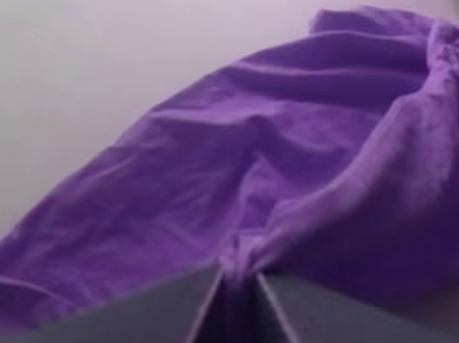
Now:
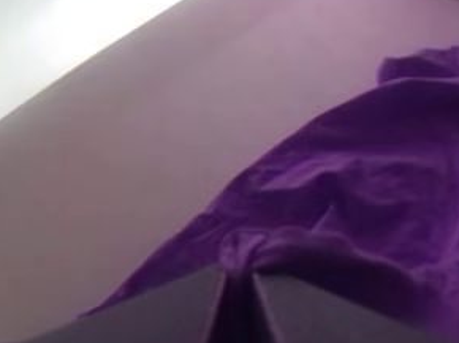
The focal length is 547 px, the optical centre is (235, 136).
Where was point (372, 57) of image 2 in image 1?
[303, 6]
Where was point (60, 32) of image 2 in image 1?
out of view
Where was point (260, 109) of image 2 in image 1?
[174, 46]
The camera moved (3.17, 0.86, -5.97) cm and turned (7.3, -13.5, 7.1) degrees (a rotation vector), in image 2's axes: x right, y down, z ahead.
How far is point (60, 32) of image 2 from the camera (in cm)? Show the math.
Match in image 1: out of view, so can't triangulate
Estimated depth ≈ 78.6 cm
